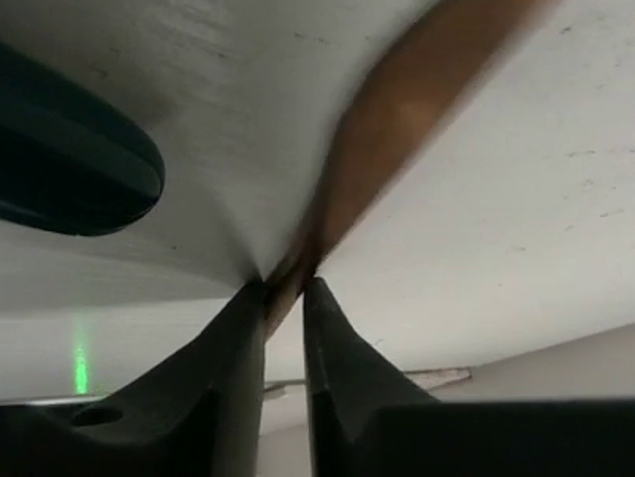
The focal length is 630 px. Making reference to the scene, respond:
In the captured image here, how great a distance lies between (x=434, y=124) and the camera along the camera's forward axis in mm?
86

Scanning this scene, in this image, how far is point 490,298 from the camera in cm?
22.7

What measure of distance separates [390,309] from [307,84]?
0.487 ft

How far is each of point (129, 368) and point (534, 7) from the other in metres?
0.19

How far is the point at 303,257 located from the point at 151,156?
0.227 feet

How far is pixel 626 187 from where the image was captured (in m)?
0.13

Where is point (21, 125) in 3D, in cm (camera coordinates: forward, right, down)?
(5.4, -2.6, -1.0)

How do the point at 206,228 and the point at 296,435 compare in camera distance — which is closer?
the point at 206,228

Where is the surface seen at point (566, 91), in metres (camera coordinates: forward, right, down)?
(0.085, 0.034, -0.020)

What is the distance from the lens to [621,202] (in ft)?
0.46

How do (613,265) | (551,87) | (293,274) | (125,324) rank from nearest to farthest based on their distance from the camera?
(551,87) → (293,274) → (125,324) → (613,265)

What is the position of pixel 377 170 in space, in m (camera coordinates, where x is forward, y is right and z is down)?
(0.098, 0.009, -0.011)

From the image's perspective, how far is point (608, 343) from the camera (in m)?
0.43

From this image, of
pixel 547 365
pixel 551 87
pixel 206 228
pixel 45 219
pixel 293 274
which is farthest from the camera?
pixel 547 365

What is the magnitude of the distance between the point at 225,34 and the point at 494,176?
6.4cm

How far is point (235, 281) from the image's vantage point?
0.14 meters

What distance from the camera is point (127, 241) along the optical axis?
108mm

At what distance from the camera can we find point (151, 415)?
7.2 centimetres

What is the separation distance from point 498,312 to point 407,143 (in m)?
0.19

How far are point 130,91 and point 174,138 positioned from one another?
0.039 ft

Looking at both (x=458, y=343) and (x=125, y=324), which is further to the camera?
(x=458, y=343)

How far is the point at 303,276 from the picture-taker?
14.2 centimetres

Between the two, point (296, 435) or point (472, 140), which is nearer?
point (472, 140)
